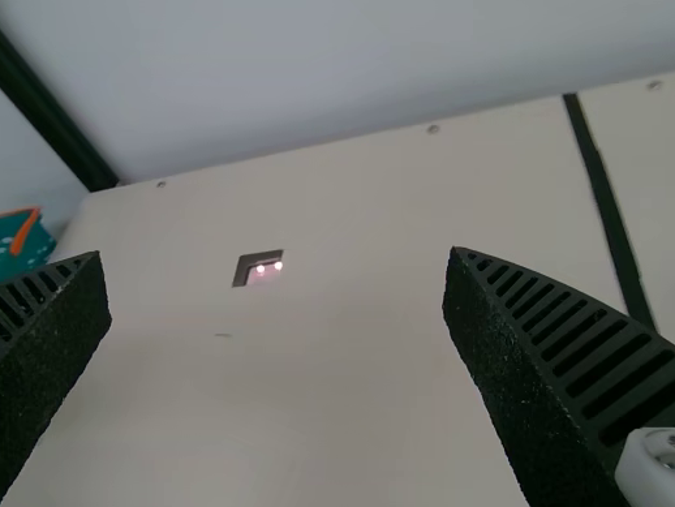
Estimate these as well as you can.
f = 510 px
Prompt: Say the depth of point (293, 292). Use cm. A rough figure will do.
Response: 59 cm

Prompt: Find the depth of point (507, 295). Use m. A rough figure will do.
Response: 0.10 m

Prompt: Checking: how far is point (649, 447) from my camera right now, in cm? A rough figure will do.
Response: 6 cm

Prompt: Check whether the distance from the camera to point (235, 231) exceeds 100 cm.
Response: no

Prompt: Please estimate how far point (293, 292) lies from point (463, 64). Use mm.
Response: 383 mm

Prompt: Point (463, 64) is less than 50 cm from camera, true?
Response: no

